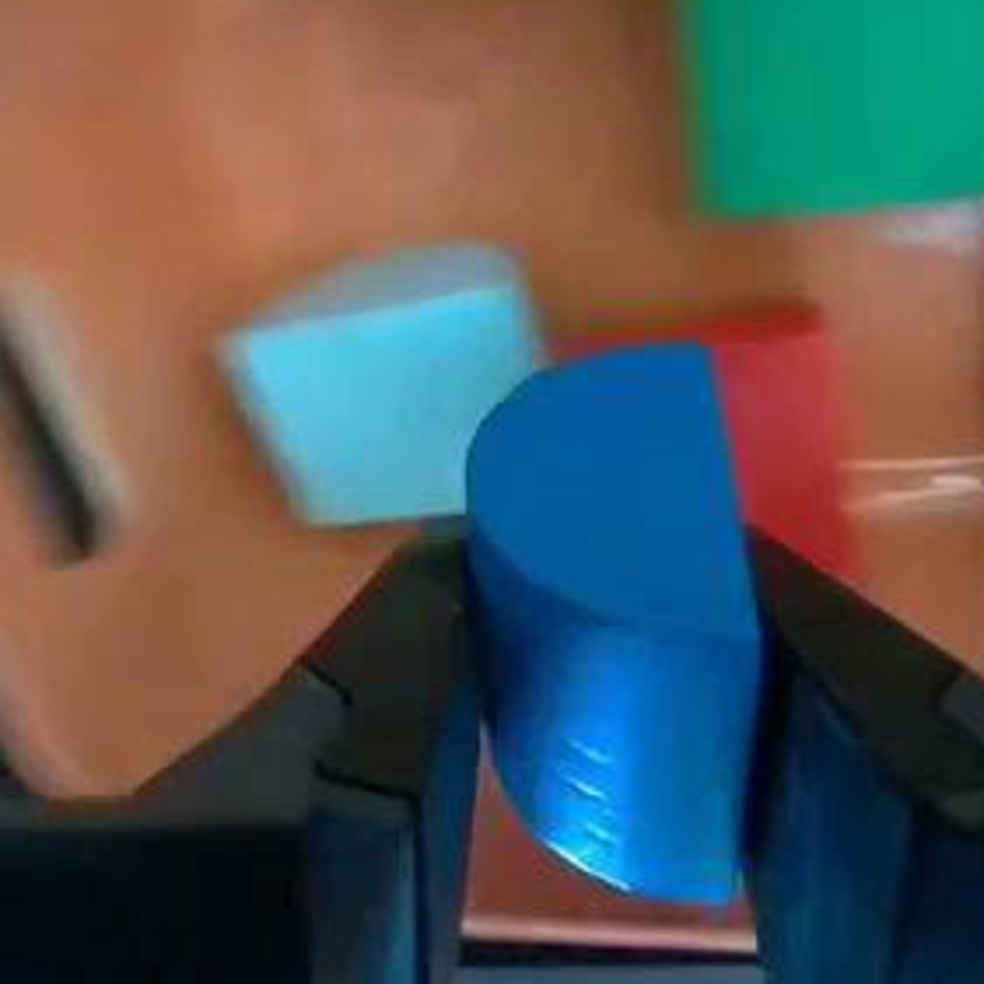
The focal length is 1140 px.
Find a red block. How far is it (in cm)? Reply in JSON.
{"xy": [768, 348], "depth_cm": 11.9}
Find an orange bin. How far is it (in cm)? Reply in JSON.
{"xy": [208, 68], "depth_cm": 13.5}
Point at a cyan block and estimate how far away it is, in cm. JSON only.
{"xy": [379, 358], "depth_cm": 13.3}
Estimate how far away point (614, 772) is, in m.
0.085
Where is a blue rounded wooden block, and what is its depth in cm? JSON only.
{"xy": [621, 642], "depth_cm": 7.9}
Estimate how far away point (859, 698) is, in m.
0.071
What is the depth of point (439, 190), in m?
0.139
